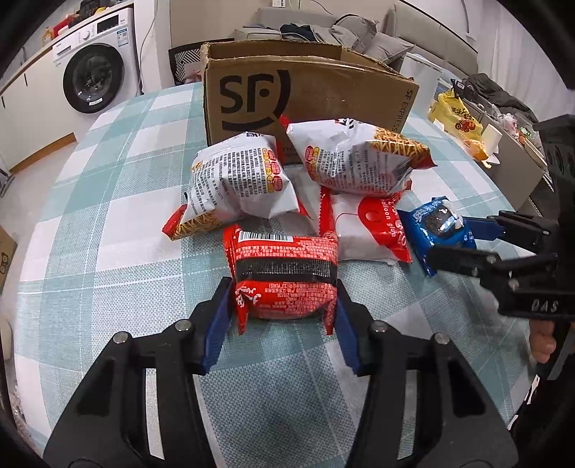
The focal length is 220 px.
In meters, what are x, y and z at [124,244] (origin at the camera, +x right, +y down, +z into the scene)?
(-0.147, 0.018, 0.169)

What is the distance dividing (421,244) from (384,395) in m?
0.170

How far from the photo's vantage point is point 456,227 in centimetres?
16.0

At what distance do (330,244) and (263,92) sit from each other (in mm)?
145

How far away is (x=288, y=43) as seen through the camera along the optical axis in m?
0.264

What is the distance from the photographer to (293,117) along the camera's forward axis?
0.650 ft

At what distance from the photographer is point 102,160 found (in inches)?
9.63

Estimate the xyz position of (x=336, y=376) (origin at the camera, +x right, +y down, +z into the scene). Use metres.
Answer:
(0.038, 0.102, 0.121)

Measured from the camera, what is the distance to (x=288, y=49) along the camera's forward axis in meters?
0.273

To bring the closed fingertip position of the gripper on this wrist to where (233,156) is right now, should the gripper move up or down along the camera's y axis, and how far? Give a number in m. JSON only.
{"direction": "up", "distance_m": 0.085}

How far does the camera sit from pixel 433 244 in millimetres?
160

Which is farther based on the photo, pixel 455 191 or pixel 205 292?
pixel 455 191

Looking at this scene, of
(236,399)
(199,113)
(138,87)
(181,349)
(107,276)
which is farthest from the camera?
(138,87)

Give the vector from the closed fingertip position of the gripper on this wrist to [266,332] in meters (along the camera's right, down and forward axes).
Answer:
(-0.010, 0.039, 0.008)

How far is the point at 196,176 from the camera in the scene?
15.4cm

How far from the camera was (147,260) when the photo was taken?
6.40 inches

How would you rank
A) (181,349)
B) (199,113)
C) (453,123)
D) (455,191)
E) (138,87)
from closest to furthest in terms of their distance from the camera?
(181,349) → (455,191) → (199,113) → (453,123) → (138,87)

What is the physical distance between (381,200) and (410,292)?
87mm

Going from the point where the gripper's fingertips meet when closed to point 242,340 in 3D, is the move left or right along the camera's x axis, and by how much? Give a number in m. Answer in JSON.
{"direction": "left", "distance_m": 0.026}

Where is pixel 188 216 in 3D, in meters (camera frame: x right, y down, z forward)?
(-0.067, -0.006, 0.151)

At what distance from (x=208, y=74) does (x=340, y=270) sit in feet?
0.634

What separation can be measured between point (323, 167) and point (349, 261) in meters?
0.080

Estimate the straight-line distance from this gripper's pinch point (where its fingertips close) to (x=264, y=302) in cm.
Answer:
3.8

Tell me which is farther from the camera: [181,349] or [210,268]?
[210,268]

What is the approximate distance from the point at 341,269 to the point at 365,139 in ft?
0.338

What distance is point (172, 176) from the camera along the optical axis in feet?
0.748

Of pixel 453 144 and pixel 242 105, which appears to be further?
pixel 453 144
